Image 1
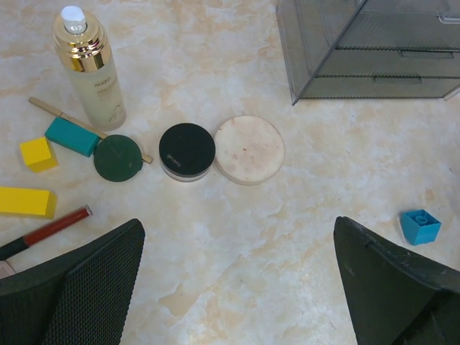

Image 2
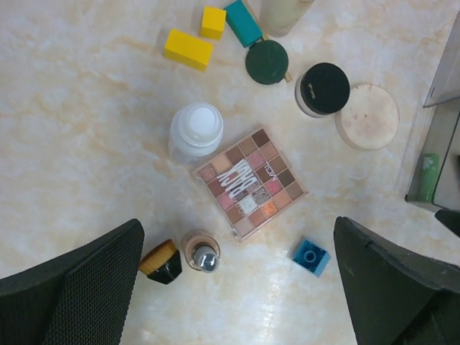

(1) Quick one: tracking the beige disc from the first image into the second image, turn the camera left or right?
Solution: right
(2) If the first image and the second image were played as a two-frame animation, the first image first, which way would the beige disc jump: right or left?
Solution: right
